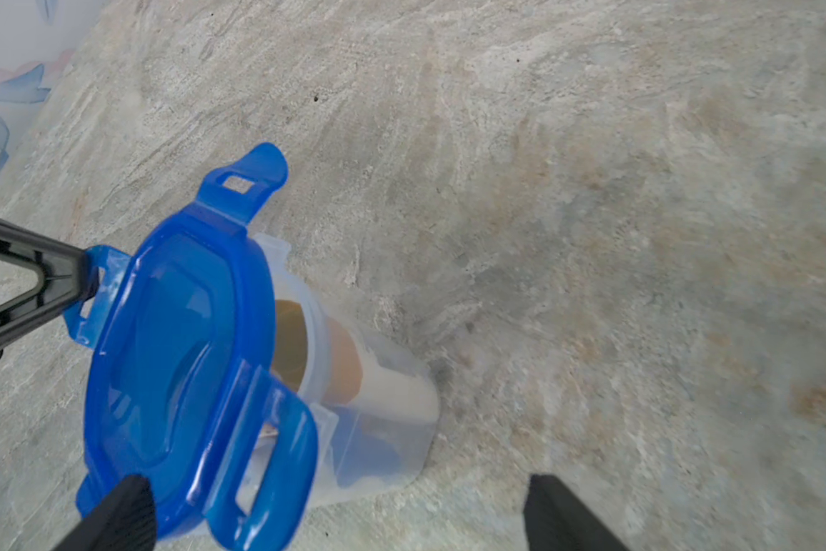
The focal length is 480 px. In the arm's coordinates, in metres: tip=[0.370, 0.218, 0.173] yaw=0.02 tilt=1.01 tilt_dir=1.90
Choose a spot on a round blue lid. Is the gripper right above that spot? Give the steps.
Round blue lid: pixel (175, 326)
Where the gripper would land: (503, 497)
Offset right in the image ≈ -0.065 m
Offset up in the image ≈ 0.044 m
Image right, in the arm's axes = (cos(yaw), sin(yaw)) = (cos(0.02), sin(0.02)) = (1.000, 0.020)
Image up, in the arm's axes = (-sin(yaw), cos(yaw)) = (-0.020, 1.000)
Move = offset right × image right + offset up × image up = -0.065 × (1.000, 0.020) + 0.044 × (-0.020, 1.000) = (-0.066, 0.043) m
Goal = tip + move = (0.370, 0.218) + (-0.066, 0.043) = (0.304, 0.261) m
Length of the move = √((-0.066)² + 0.043²) = 0.079 m
Lined up (within 0.02 m)? 0.079 ≥ 0.02, so no
